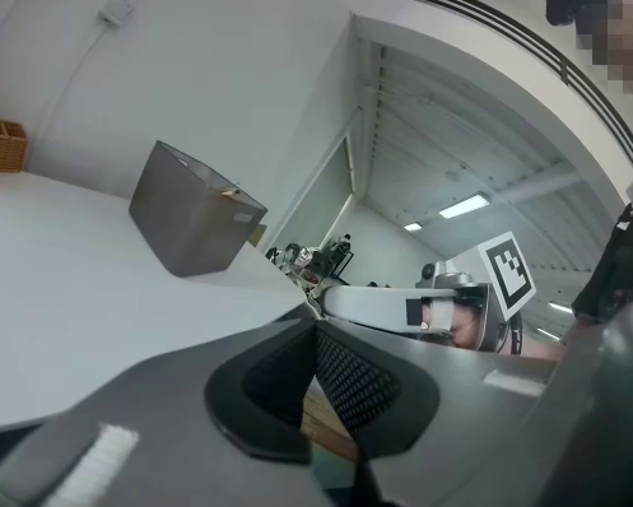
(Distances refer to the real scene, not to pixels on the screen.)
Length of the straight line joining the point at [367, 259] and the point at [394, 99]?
About 366 centimetres.
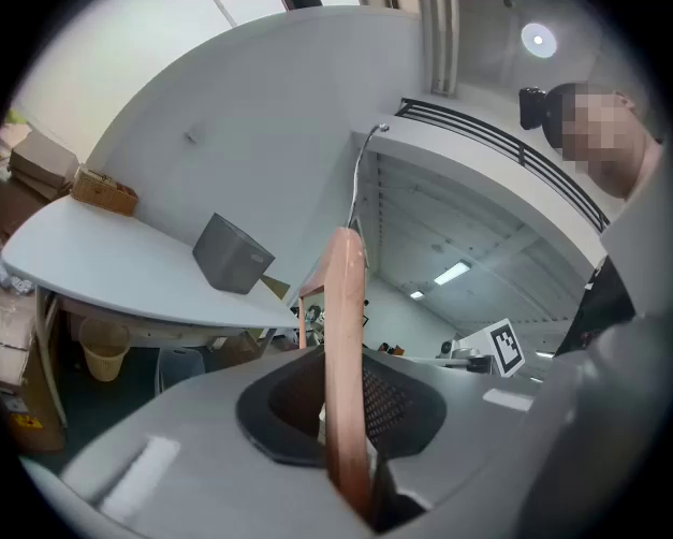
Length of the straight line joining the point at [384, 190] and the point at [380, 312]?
About 416 centimetres.
